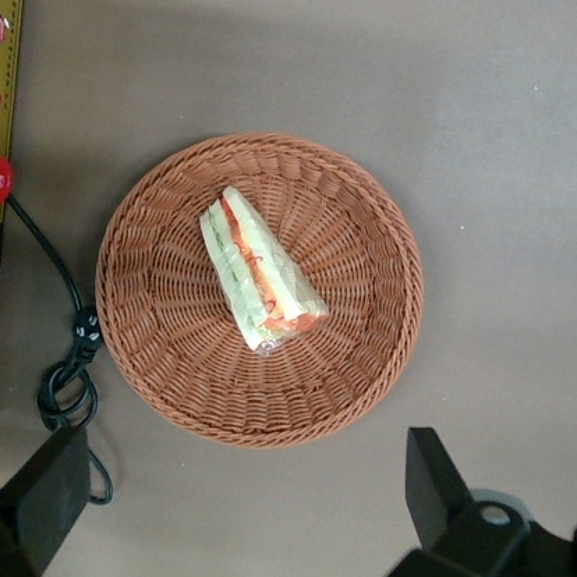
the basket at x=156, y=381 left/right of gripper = Left
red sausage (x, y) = Not visible
